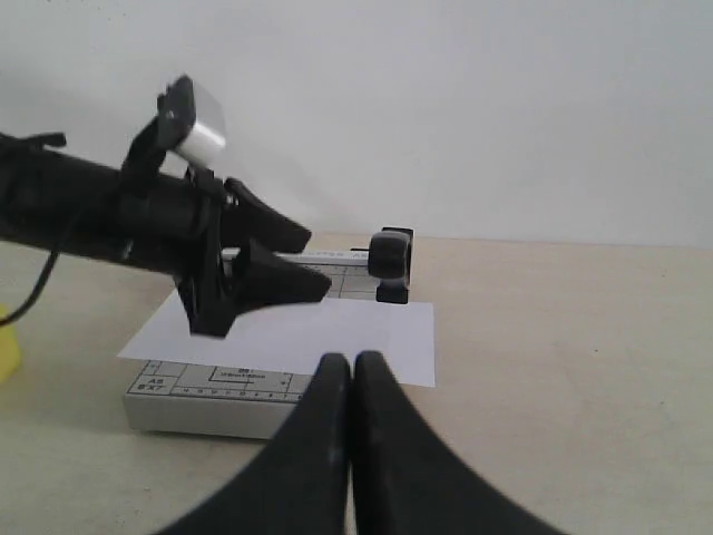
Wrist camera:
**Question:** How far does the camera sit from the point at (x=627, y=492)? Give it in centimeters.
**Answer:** 35.5 centimeters

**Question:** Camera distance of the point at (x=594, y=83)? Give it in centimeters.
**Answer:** 58.7 centimeters

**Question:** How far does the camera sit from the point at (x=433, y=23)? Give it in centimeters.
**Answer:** 58.0 centimeters

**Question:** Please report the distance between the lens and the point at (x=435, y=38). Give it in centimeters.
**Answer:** 58.6 centimeters

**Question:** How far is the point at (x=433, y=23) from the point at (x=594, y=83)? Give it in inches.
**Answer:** 7.1 inches

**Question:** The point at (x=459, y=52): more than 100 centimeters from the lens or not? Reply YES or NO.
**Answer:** NO

